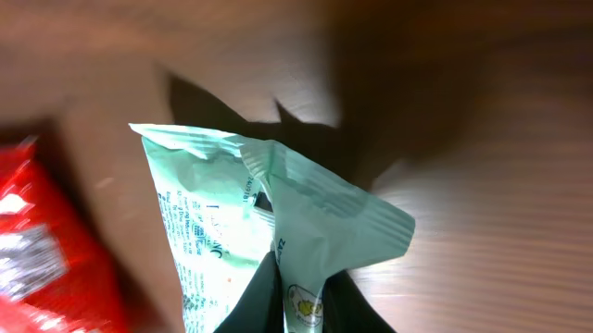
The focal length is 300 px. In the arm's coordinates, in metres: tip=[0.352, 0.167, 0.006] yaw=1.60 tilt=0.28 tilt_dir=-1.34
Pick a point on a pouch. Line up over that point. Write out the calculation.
Pouch: at (217, 230)
Spot straight below the gripper: (307, 238)
Error right in the image ≈ -0.025 m
Error up in the image ≈ 0.013 m
Image right, in the arm's axes = (cos(yaw), sin(yaw)) = (cos(1.60), sin(1.60)) = (-0.029, 1.000)
Image up, in the arm's axes = (-sin(yaw), cos(yaw)) = (-1.000, -0.029)
Move = error right * image right + error up * image up = -0.025 * (-0.029, 1.000) + 0.013 * (-1.000, -0.029) = (-0.012, -0.025) m
Goal = tip + move = (0.352, 0.167) + (-0.012, -0.025) = (0.340, 0.142) m
Distance to move = sqrt((-0.012)^2 + (-0.025)^2) = 0.028 m
Lined up before the move (within 0.02 m)? 0.028 >= 0.02, so no
